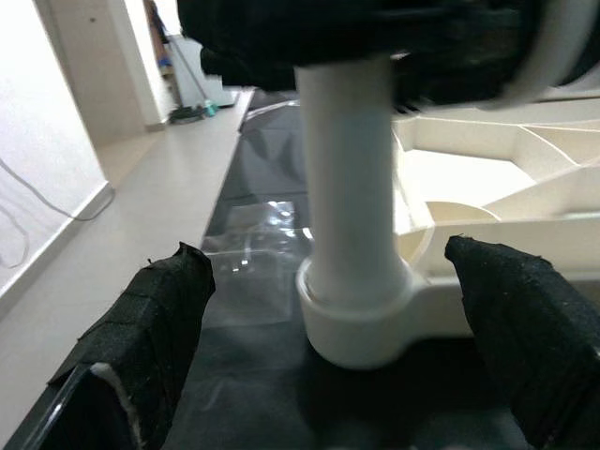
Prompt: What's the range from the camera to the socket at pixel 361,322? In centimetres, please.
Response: 16.0 cm

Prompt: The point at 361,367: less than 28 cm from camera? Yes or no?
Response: yes

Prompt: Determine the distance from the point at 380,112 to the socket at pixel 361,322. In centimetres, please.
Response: 8.6 cm

